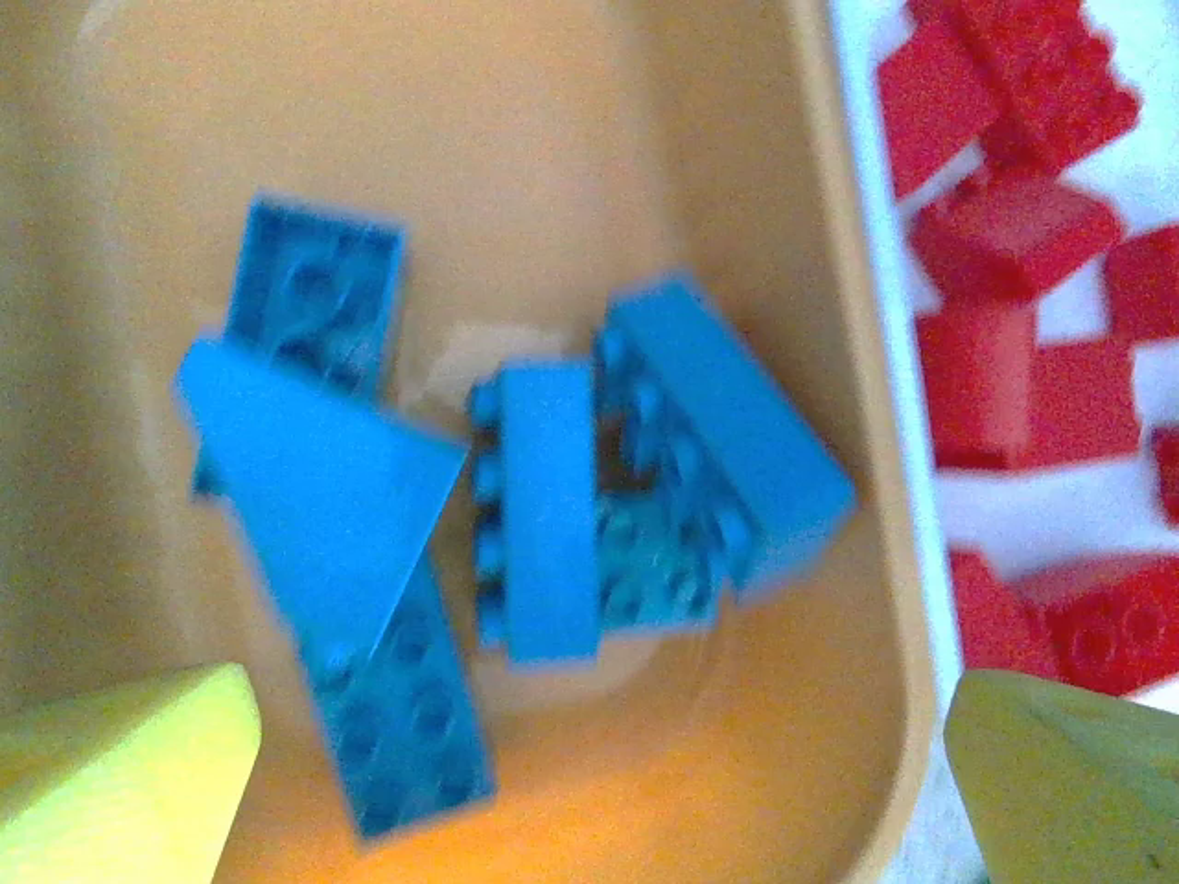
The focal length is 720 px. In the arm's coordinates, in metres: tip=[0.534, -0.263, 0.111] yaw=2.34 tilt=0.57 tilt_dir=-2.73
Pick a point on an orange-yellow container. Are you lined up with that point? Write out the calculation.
Orange-yellow container: at (866, 553)
Going straight down, the gripper lands at: (541, 624)
Gap right in the picture ≈ 0.058 m
Gap up in the picture ≈ 0.016 m
Picture right, in the arm's axes = (cos(yaw), sin(yaw)) = (cos(2.34), sin(2.34)) = (-0.696, 0.718)
Picture up, in the arm's axes = (-sin(yaw), cos(yaw)) = (-0.718, -0.696)
Move = gap right × picture right + gap up × picture up = 0.058 × (-0.696, 0.718) + 0.016 × (-0.718, -0.696) = (-0.052, 0.031) m
Target = tip + move = (0.534, -0.263) + (-0.052, 0.031) = (0.482, -0.232) m
Length of the move = √((-0.052)² + 0.031²) = 0.061 m
Lined up (within 0.02 m)? 0.061 ≥ 0.02, so no
